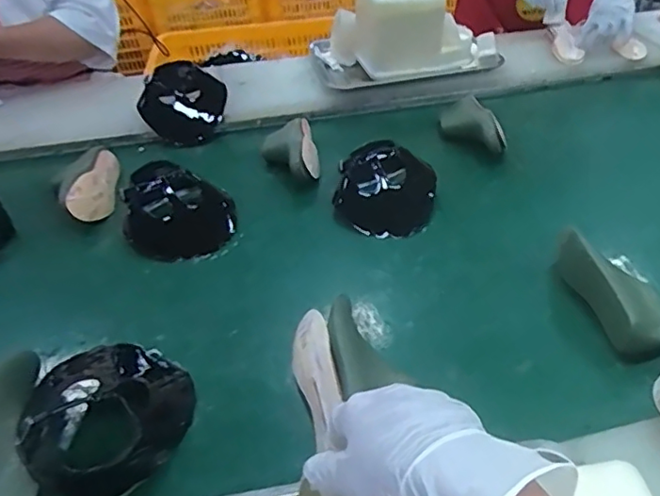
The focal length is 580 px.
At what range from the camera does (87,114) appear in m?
1.233

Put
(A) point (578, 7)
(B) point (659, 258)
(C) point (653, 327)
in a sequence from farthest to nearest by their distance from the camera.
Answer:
(A) point (578, 7) → (B) point (659, 258) → (C) point (653, 327)

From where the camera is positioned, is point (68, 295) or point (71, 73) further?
point (71, 73)

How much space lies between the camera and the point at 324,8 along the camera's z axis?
2.359 meters

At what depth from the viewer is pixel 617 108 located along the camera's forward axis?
3.657 ft

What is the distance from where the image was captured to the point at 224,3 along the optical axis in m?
2.270

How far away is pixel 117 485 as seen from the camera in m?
0.582

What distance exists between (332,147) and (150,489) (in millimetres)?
703

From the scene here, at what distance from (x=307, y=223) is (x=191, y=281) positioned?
0.188 metres

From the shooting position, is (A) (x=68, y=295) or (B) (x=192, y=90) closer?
(A) (x=68, y=295)

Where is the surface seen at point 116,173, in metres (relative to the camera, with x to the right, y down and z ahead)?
(-0.370, -0.134, 1.093)

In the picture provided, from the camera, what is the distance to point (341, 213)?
899 millimetres

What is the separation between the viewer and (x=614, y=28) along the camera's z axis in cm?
114.8

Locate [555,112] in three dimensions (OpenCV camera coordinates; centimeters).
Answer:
(46.8, -28.1, 114.1)

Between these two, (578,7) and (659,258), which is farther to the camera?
(578,7)

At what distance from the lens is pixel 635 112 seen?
108.3 cm

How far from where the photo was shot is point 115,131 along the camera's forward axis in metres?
1.212

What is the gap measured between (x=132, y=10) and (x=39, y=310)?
1707 millimetres

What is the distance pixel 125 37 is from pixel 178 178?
1625 millimetres

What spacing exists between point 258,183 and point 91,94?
526mm

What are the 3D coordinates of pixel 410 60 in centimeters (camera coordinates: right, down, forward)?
(17.6, -39.7, 120.9)

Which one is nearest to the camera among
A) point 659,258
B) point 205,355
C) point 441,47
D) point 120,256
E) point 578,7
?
point 205,355

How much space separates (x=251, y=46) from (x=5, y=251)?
3.517 ft
